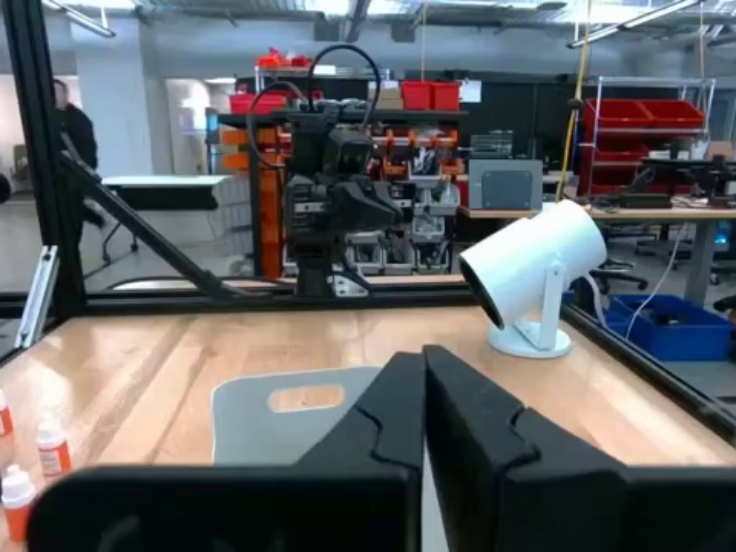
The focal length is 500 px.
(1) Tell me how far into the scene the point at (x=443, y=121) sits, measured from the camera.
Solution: Approximately 7.3 ft.
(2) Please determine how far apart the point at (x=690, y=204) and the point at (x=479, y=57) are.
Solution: Approximately 9.3 ft.
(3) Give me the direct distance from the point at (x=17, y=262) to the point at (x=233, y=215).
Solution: Approximately 5.2 ft.
